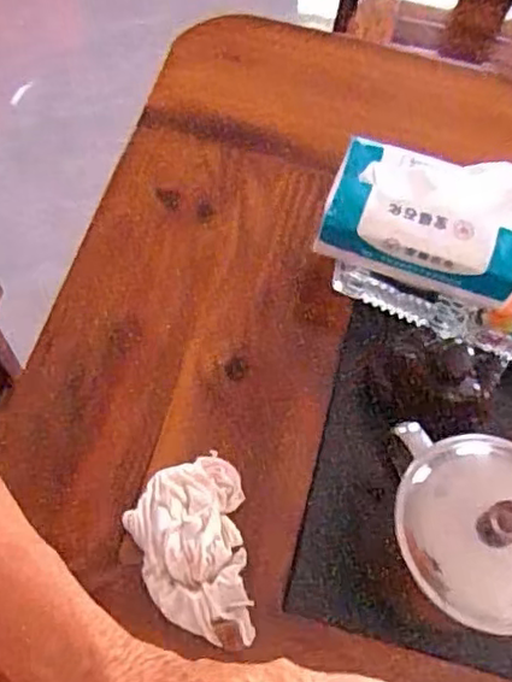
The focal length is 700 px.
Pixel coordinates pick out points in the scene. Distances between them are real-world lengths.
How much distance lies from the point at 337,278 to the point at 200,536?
250mm

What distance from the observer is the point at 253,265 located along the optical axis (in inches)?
25.16

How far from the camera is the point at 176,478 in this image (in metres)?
0.521

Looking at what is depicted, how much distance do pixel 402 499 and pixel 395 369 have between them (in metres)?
0.141

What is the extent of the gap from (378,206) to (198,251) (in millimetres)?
175

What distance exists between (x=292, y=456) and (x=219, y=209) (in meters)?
0.243

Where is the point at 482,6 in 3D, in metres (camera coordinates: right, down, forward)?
(0.422, -0.624, 1.342)

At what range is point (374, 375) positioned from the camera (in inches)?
22.55

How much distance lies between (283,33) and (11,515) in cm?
62.7

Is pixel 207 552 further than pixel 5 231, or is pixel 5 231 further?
pixel 5 231

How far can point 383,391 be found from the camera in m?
0.567

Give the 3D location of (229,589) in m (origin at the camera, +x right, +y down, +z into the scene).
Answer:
(-0.019, 0.174, 0.490)

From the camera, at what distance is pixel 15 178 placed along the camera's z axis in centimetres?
164.5

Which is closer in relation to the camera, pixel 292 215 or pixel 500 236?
pixel 500 236

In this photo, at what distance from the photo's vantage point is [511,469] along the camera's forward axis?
0.452 meters

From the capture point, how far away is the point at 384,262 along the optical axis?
57.0cm

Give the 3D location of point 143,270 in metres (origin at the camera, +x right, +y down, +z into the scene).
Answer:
(-0.102, -0.064, 0.639)

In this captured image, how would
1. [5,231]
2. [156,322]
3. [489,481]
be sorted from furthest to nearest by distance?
[5,231] → [156,322] → [489,481]

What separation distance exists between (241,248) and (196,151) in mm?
119

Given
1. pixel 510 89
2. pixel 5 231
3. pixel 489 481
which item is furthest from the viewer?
pixel 5 231

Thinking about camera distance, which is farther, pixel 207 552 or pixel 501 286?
pixel 501 286

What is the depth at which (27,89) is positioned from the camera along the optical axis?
2.268 m

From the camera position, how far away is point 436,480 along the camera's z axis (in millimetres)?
453
